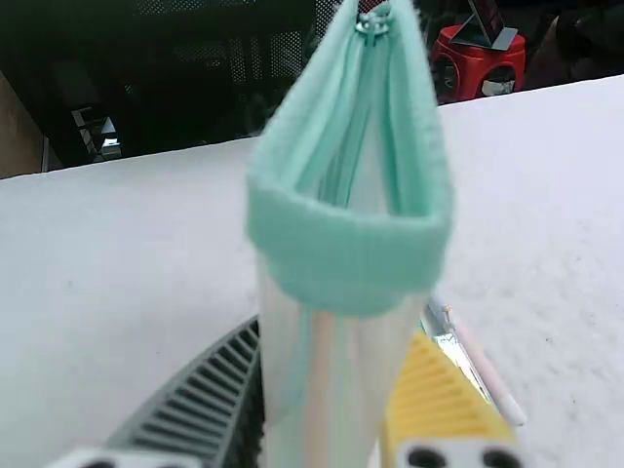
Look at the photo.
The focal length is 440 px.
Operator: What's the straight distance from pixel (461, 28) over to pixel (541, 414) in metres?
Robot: 1.496m
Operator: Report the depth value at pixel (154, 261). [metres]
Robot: 0.339m
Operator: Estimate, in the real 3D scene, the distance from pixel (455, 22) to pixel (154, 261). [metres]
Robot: 1.571m
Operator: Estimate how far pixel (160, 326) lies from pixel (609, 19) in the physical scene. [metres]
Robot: 1.658m
